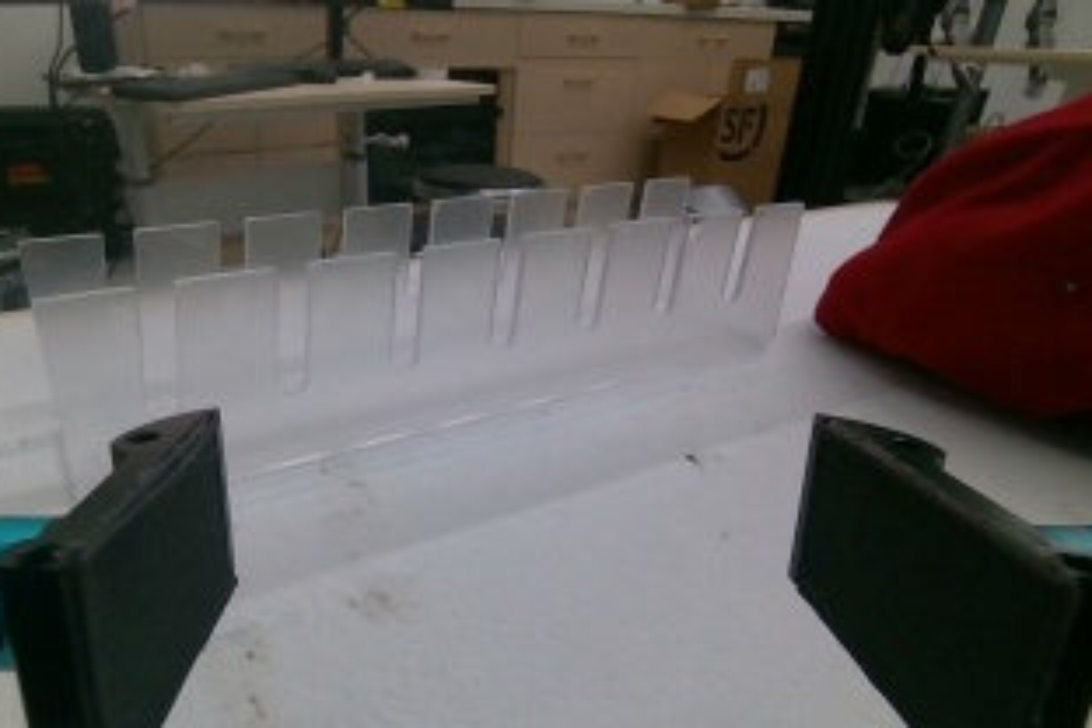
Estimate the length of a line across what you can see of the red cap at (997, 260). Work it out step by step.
Actual size ~ 11.6 cm
Opposite edges: (997, 131), (997, 404)
Size in pixels = 404 - 131 = 273 px
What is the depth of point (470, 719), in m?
0.167
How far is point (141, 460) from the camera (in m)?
0.085
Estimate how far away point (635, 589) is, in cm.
20.5
